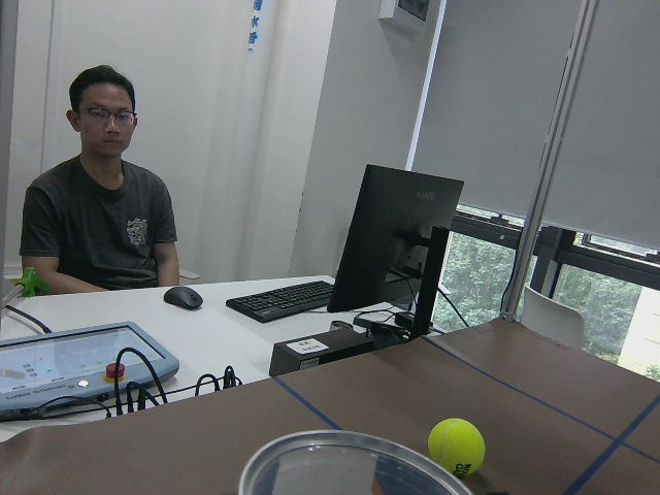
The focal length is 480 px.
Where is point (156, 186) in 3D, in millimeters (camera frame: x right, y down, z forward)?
(-603, -220, 1661)

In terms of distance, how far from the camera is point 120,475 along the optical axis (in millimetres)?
490

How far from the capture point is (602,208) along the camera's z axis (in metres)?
2.170

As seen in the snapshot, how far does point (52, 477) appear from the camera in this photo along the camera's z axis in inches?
18.51

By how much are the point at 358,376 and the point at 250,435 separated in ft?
0.842

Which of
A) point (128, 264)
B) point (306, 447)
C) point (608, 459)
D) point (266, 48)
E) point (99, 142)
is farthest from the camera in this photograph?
point (266, 48)

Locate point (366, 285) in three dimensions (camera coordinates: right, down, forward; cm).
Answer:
(8.0, 7.8, 105.2)

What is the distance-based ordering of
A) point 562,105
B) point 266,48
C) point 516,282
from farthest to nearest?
point 266,48 → point 516,282 → point 562,105

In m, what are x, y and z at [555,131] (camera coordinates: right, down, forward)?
(0.556, -0.292, 1.181)

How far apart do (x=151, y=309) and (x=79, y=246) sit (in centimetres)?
46.3

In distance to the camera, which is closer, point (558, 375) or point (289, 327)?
point (558, 375)

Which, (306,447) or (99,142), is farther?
(99,142)

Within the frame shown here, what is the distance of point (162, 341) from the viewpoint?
101.4 centimetres

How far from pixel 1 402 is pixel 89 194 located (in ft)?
3.000

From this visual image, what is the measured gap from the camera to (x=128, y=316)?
1.108m

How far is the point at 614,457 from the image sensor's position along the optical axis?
0.710 meters

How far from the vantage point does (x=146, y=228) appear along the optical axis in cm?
162.6

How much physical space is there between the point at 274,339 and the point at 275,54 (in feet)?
5.913

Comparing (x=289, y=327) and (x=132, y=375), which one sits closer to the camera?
(x=132, y=375)

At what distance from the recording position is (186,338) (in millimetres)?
1052

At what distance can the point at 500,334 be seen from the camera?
115.3cm

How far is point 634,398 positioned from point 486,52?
207.7 centimetres

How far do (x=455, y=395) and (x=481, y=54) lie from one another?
2.230 metres
